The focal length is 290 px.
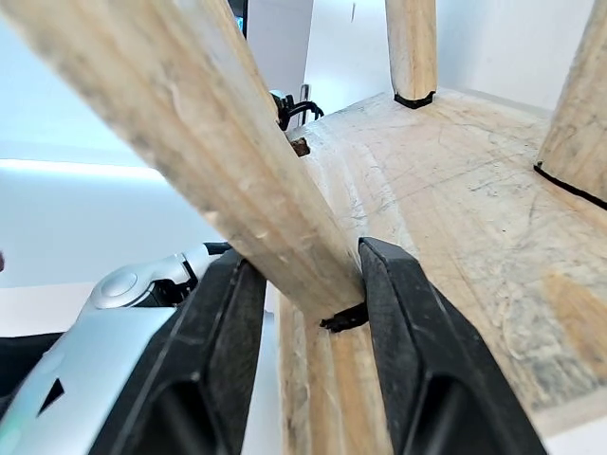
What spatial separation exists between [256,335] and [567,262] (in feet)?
0.322

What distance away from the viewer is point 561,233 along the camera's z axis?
100 millimetres

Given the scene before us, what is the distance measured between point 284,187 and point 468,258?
0.075 meters

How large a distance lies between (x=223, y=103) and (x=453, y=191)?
0.366ft

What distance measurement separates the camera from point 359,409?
0.274ft

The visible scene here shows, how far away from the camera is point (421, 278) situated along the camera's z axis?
6.8 cm

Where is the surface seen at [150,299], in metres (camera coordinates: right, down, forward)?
(-0.197, 0.076, 0.358)

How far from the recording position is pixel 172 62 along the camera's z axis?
5.5 cm

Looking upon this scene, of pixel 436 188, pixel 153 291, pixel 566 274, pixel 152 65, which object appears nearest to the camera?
pixel 152 65

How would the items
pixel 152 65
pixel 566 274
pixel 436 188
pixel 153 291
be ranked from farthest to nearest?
pixel 153 291, pixel 436 188, pixel 566 274, pixel 152 65

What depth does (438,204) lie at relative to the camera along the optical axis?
128 millimetres

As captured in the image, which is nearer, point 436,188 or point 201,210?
point 201,210

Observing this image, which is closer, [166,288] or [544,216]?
[544,216]

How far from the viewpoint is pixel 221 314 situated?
0.061 m

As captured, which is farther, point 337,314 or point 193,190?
point 337,314

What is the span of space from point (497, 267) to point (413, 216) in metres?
0.040

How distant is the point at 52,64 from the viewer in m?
0.051

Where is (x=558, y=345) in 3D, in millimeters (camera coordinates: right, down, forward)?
(65, 28, 75)

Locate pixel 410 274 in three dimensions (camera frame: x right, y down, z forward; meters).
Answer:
(0.024, 0.009, 0.069)

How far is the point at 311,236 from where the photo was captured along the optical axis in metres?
0.072

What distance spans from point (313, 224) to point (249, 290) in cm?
2.4

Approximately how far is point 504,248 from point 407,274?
0.056 m

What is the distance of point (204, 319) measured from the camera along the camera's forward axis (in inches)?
2.38
